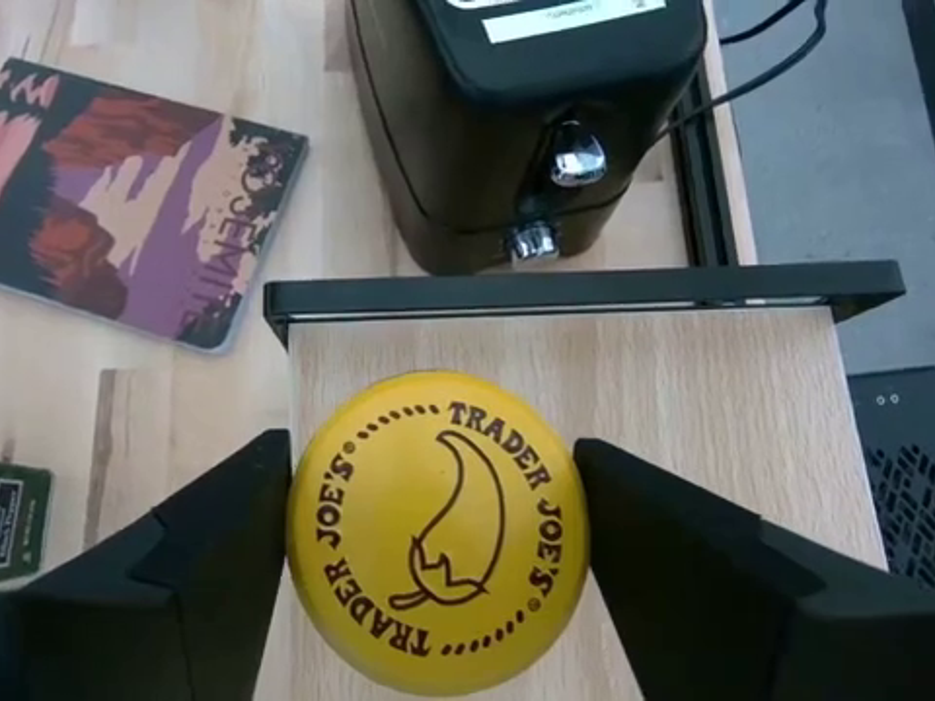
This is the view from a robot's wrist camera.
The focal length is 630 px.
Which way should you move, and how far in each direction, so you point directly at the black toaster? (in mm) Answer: right: 44; up: 66
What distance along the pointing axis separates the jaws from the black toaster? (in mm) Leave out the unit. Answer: 167
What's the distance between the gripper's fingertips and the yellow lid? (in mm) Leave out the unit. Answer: 14
